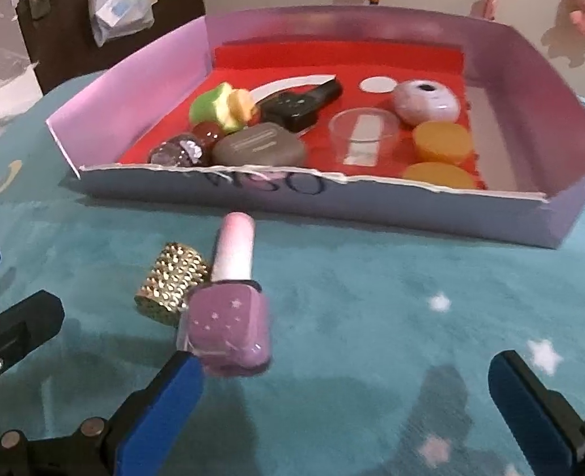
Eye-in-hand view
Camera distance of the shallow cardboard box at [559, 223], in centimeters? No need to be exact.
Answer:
The estimated depth of the shallow cardboard box at [559, 223] from the camera is 13 cm.
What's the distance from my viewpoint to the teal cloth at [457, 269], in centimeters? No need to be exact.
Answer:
The depth at the teal cloth at [457, 269] is 15 cm.
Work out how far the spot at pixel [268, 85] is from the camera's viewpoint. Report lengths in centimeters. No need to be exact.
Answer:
The distance between the camera and the spot at pixel [268, 85] comes out to 30 cm.
